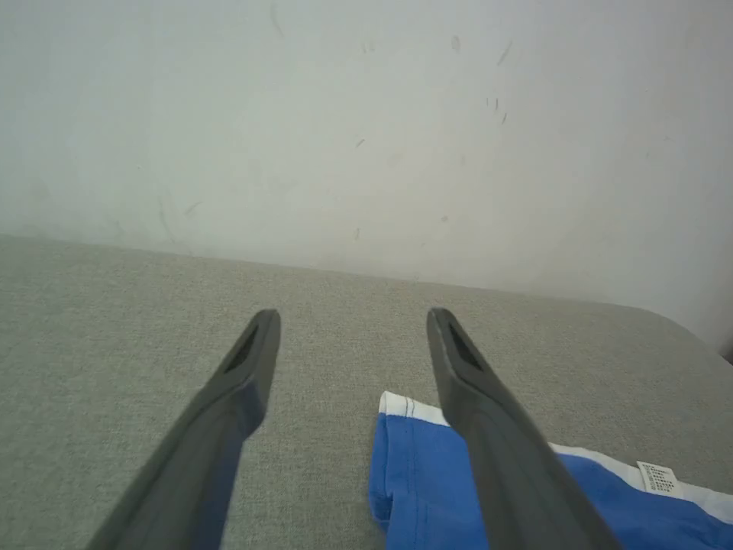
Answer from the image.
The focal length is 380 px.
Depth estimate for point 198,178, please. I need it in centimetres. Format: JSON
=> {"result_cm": 46.8}
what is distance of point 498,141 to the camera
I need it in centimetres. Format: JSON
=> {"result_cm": 49.8}
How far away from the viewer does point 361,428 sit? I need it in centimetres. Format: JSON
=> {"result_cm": 25.9}
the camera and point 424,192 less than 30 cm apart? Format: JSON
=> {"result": false}
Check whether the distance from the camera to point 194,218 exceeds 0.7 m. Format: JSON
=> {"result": false}
